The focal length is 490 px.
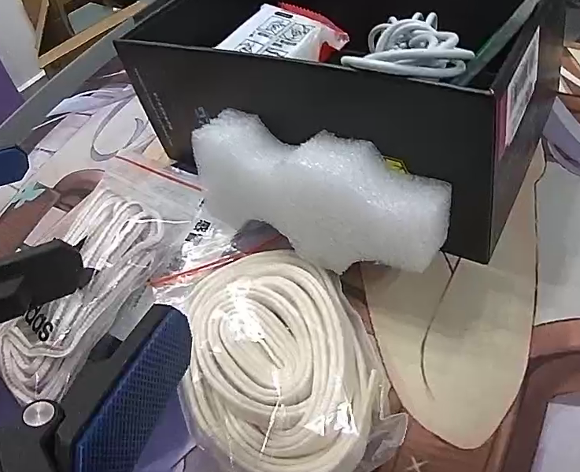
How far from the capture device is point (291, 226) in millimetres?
162

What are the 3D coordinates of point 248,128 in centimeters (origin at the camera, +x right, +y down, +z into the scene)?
(-1.6, -3.8, 17.1)

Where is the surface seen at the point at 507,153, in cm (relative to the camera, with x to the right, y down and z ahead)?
(6.8, -2.5, 13.9)

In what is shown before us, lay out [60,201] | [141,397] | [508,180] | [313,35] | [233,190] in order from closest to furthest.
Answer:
[141,397]
[508,180]
[233,190]
[313,35]
[60,201]

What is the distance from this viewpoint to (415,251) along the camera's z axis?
0.445ft

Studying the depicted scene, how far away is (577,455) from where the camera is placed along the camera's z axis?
0.112 m

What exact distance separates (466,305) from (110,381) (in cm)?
11.7

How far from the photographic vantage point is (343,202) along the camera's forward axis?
0.470ft

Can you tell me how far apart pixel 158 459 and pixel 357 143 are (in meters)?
0.127

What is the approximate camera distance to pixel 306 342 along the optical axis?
14.7 cm

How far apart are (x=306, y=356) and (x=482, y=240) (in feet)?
0.232

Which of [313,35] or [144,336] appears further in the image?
[313,35]

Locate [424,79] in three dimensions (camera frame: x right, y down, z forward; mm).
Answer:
(36, -43, 124)

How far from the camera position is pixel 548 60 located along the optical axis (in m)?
0.164

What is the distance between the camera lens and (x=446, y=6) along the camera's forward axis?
8.34 inches

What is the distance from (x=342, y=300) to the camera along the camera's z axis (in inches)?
6.17

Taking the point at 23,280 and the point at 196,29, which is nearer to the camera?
the point at 23,280

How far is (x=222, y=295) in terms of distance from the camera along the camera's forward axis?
0.558ft

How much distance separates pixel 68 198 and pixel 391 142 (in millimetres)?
201

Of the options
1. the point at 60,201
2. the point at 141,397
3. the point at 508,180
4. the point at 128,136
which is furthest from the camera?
the point at 128,136

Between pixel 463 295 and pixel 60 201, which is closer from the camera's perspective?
pixel 463 295

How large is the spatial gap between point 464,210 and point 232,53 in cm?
9.6

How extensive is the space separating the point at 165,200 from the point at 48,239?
9.8 centimetres
